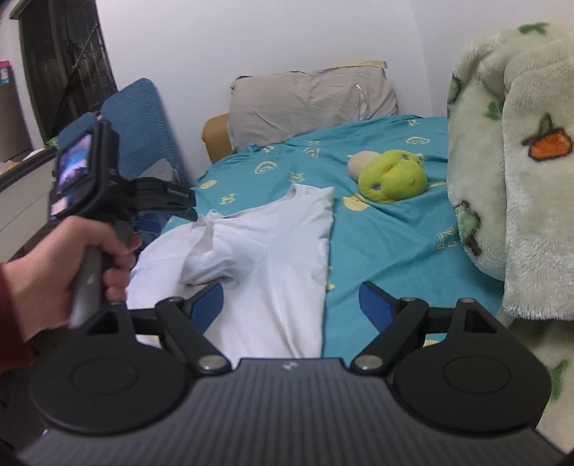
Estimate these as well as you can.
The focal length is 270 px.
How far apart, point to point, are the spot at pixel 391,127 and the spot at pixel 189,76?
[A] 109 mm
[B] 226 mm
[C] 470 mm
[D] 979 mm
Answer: D
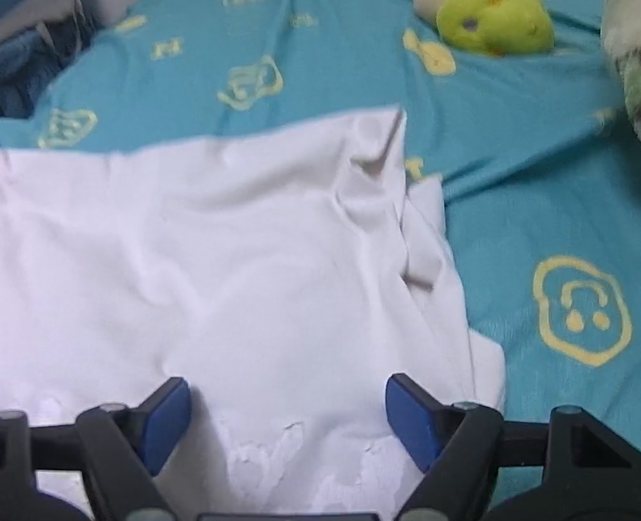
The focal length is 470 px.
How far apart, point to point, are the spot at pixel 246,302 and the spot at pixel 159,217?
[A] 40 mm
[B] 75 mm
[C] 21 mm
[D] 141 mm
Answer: B
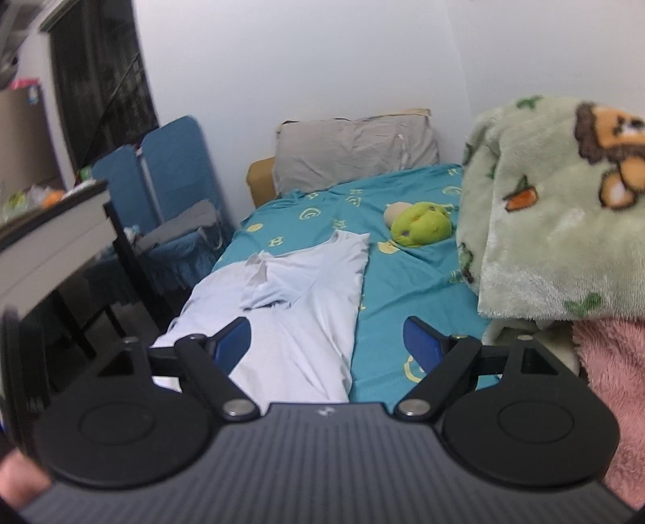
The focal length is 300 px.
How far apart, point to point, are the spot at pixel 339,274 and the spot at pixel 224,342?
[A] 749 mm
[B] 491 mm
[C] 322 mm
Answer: B
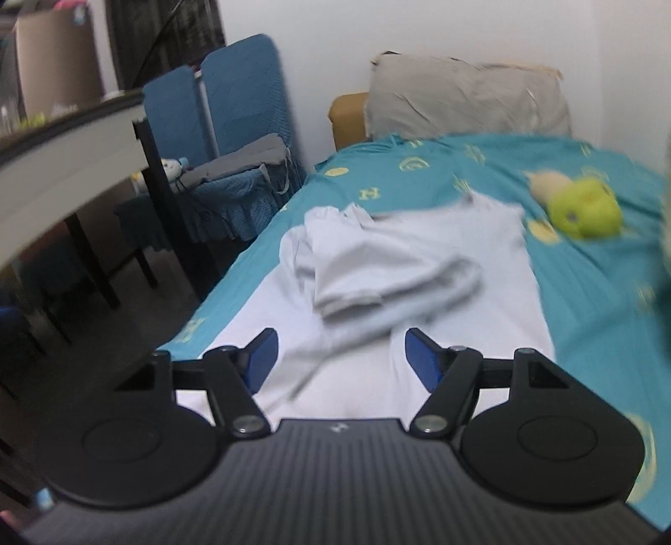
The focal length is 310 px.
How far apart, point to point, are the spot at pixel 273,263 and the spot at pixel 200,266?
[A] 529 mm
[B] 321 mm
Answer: A
